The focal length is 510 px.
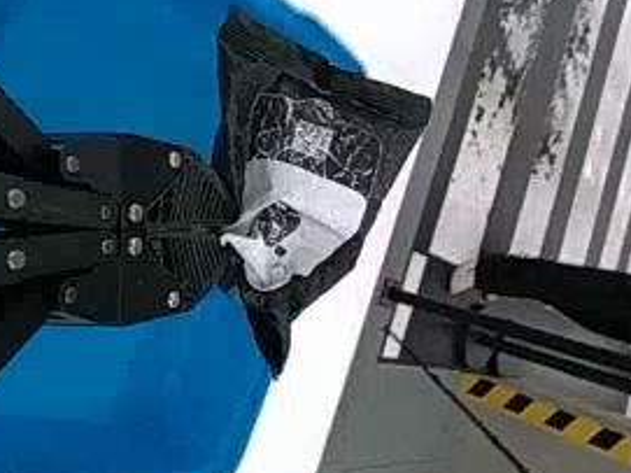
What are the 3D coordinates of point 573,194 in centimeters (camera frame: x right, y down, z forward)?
(163.2, -26.5, 298.6)

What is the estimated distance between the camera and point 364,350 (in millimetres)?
1828

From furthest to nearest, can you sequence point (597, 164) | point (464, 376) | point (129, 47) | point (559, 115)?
point (597, 164) → point (559, 115) → point (464, 376) → point (129, 47)

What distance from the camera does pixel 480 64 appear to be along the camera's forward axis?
79.01 inches

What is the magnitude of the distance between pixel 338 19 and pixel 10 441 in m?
0.390

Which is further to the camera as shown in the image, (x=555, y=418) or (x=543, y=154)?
(x=543, y=154)

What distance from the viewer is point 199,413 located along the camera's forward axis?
381mm

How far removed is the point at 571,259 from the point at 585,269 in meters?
1.261

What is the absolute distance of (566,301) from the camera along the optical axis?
2007 mm

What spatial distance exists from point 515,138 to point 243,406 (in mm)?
2291

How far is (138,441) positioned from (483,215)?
2092 millimetres

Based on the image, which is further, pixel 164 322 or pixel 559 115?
pixel 559 115

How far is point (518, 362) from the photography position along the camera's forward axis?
2543 mm

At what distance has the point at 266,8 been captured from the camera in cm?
32.4

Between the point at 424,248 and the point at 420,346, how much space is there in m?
0.424

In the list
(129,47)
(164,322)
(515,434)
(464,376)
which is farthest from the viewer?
(464,376)

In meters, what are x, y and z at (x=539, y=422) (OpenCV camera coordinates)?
(0.945, 0.793, 2.033)

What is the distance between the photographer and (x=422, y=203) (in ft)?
6.223

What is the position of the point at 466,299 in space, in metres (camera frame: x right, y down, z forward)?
(0.686, 0.286, 2.222)

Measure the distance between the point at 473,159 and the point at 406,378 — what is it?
38.06 inches

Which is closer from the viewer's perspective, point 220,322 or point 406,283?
point 220,322

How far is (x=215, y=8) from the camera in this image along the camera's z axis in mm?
338

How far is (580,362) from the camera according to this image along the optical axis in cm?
202.0
